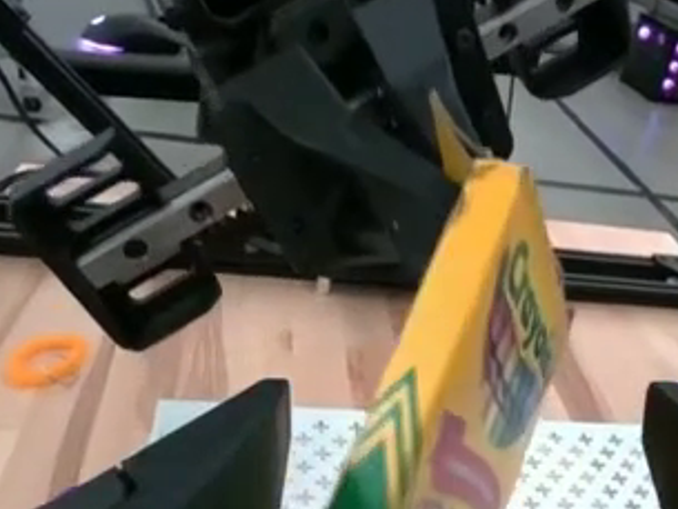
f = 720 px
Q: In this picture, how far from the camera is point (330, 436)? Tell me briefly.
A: From where the picture was taken, point (330, 436) is about 31.8cm away.
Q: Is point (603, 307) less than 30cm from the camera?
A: no
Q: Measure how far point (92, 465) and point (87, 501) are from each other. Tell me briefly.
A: The actual distance between point (92, 465) and point (87, 501) is close to 42.7cm.
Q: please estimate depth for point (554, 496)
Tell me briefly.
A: In this image, the depth of point (554, 496) is roughly 30.6cm.
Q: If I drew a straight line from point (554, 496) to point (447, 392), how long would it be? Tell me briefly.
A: From point (554, 496) to point (447, 392) it is 23.9cm.
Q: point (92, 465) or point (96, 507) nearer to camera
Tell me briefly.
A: Of point (92, 465) and point (96, 507), the one in front from the camera's view is point (96, 507).
